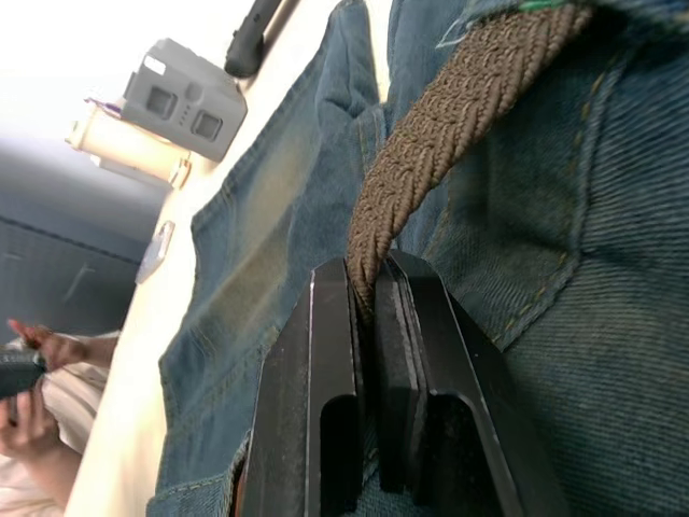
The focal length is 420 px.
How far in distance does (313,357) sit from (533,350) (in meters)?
0.044

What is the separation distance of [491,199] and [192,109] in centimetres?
49.5

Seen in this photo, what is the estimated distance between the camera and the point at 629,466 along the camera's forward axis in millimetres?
62

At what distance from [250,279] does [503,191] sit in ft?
0.650

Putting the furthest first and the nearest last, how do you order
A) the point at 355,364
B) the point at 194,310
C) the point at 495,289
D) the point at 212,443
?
the point at 194,310 → the point at 212,443 → the point at 495,289 → the point at 355,364

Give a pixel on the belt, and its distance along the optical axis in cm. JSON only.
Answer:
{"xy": [452, 119], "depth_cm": 7.0}

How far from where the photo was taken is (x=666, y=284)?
65mm

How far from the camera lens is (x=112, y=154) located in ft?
2.472

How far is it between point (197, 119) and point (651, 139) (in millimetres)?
527

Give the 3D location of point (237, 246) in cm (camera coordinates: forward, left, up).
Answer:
(32.8, 8.2, 0.6)

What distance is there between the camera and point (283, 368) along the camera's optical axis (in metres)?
0.063

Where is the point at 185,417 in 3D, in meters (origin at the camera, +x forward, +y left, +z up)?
(0.274, 0.103, -0.107)

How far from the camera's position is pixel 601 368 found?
70 millimetres

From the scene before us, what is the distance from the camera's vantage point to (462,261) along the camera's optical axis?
0.102m

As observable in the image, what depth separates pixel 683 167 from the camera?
6.1 cm

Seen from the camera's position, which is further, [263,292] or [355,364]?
[263,292]

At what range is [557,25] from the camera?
0.063 meters
